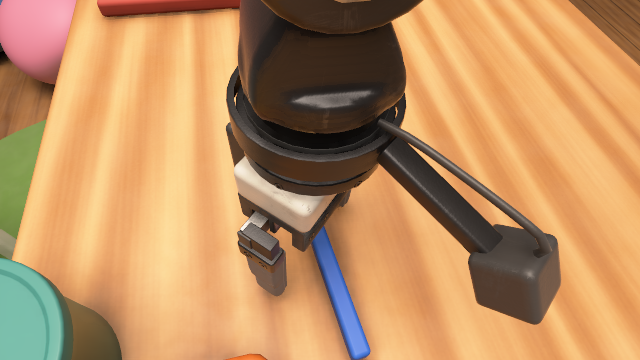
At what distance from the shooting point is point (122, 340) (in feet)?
0.69

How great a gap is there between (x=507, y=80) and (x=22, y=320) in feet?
1.36

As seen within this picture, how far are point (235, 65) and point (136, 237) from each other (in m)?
0.19

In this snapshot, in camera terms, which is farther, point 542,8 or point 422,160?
point 542,8

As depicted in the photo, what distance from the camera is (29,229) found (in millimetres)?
247

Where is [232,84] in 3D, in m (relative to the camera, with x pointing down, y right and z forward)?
(-0.037, -0.034, 0.139)

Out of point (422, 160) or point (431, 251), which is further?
point (431, 251)

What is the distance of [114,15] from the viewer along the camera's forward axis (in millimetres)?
383

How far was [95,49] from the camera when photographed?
355 millimetres

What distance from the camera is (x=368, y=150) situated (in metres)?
0.12

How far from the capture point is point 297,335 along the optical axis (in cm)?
21.9

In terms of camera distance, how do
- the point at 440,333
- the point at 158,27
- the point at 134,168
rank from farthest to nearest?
the point at 158,27 → the point at 134,168 → the point at 440,333

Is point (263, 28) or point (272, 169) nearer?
point (263, 28)

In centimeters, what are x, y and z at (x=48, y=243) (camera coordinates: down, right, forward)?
(4.3, -18.2, 24.2)

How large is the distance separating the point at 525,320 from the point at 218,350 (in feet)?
0.54

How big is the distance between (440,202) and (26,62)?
119.0cm

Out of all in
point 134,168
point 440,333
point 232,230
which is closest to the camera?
point 440,333

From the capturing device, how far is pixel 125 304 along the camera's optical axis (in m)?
0.22

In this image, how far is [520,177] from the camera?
0.976 ft

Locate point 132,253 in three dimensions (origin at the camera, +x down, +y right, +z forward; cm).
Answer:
(4.9, -12.5, 24.2)

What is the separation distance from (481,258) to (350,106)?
0.228 feet

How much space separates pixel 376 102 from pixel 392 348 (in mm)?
165

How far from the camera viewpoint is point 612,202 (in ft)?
0.95
